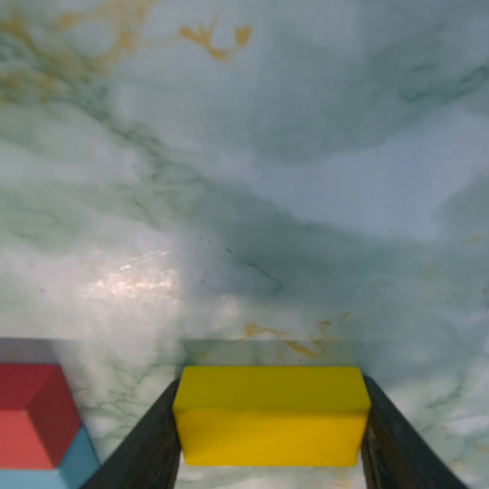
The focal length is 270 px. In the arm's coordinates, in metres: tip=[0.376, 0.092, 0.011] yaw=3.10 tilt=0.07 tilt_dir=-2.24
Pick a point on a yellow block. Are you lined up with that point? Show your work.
Yellow block: at (270, 414)
Where the gripper would land: (263, 395)
Offset right in the image ≈ 0.002 m
Offset up in the image ≈ 0.010 m (measured in the arm's xy plane; from this camera angle, the point appears below the landing spot)
Image right, in the arm's axes = (cos(yaw), sin(yaw)) = (cos(3.10), sin(3.10)) = (-0.999, 0.042)
Image up, in the arm's axes = (-sin(yaw), cos(yaw)) = (-0.042, -0.999)
Move = offset right × image right + offset up × image up = 0.002 × (-0.999, 0.042) + 0.010 × (-0.042, -0.999) = (-0.002, -0.010) m
Goal = tip + move = (0.376, 0.092) + (-0.002, -0.010) = (0.374, 0.082) m
Length of the move = √((-0.002)² + (-0.010)²) = 0.010 m
Lined up (within 0.02 m)? 0.010 < 0.02, so yes
